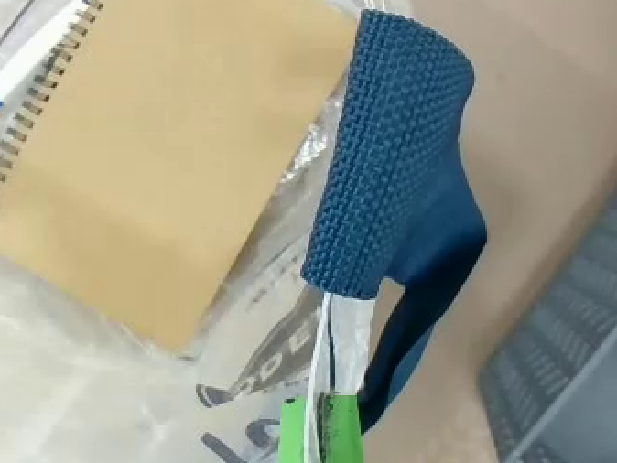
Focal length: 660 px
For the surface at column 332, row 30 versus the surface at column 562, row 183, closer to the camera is the surface at column 332, row 30.
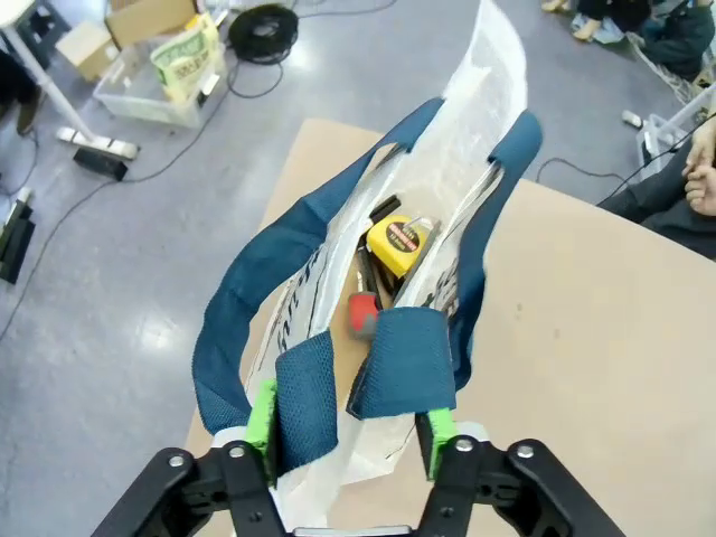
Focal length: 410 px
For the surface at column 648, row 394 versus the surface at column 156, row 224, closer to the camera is the surface at column 648, row 394.
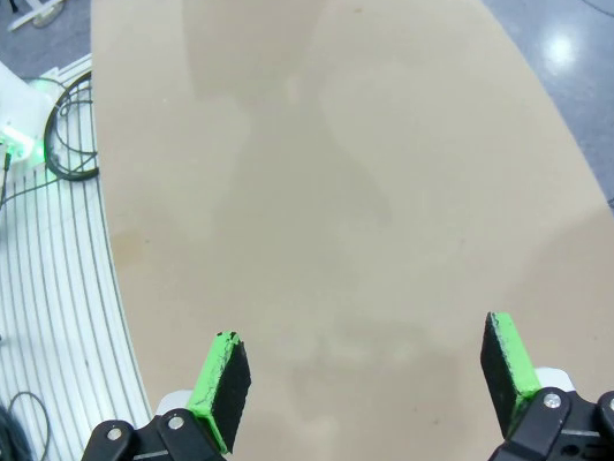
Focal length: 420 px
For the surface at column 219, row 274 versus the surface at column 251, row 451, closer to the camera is the surface at column 251, row 451.
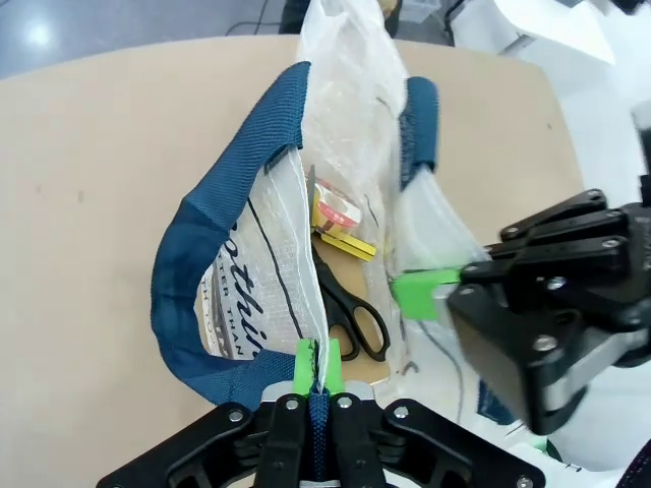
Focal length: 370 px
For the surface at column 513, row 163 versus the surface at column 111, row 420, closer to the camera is the surface at column 111, row 420.
